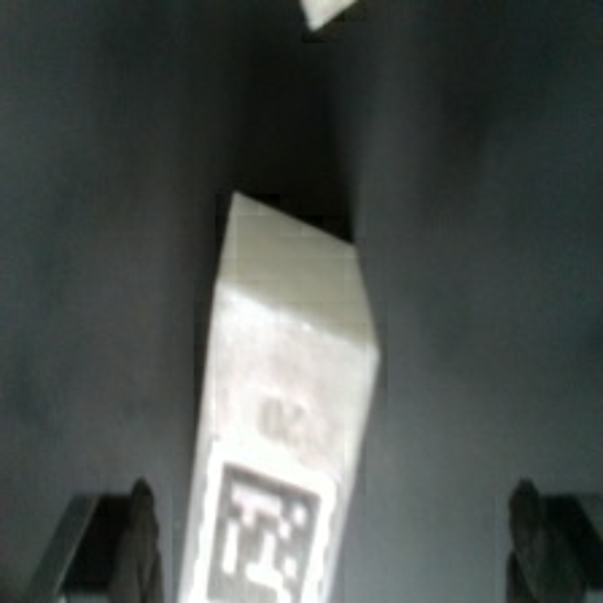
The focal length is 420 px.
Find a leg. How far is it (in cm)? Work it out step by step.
Position in the image: (284, 378)
Opposite edges: (203, 397), (367, 416)
Size in pixels = sqrt((367 - 203)**2 + (416 - 397)**2) = 165 px
Real size ~ 3.0 cm
Distance from the camera = focal length * real size / size in pixels = 420 * 3.0 / 165 = 7.6 cm
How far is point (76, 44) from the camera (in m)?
0.091
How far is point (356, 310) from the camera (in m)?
0.083
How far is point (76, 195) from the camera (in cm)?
9.8
